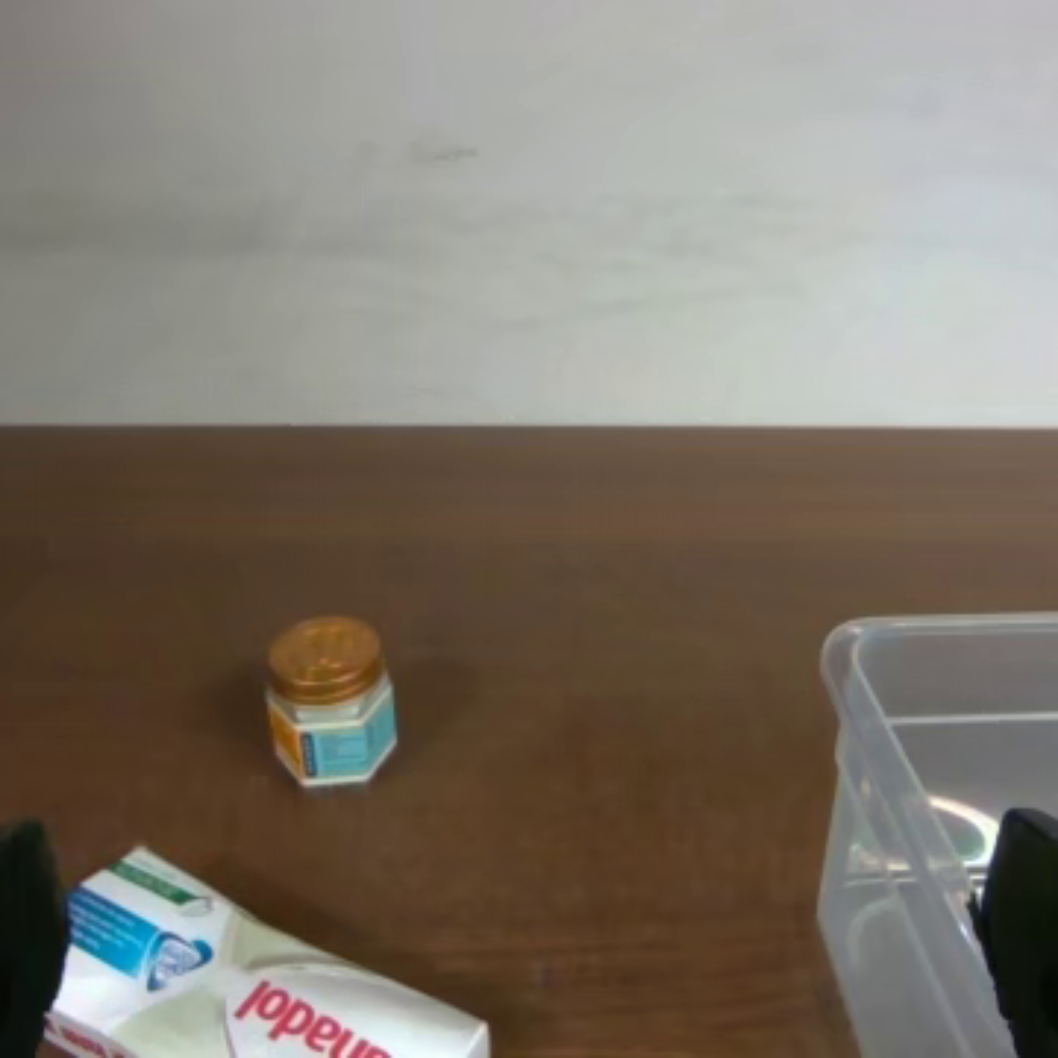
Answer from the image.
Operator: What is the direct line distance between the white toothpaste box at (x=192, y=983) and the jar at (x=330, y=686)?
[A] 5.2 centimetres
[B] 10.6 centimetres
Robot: B
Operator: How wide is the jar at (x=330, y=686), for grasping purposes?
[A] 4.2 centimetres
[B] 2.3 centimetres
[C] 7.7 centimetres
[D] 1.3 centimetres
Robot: A
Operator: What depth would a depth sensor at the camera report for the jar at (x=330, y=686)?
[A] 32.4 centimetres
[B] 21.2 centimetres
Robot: A
